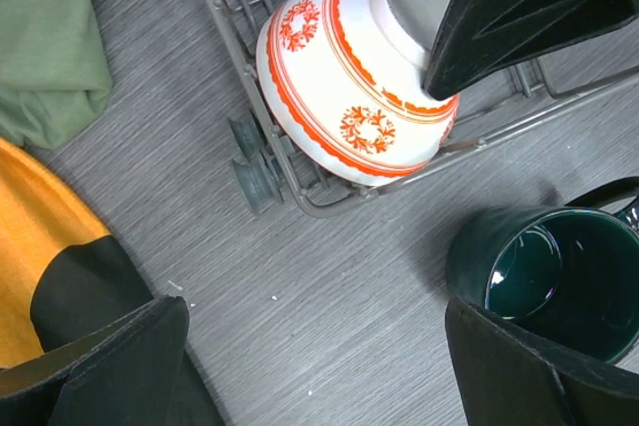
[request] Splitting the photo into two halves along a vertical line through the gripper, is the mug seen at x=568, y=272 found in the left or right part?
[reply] right
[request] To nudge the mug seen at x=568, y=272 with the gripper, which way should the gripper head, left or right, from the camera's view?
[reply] right
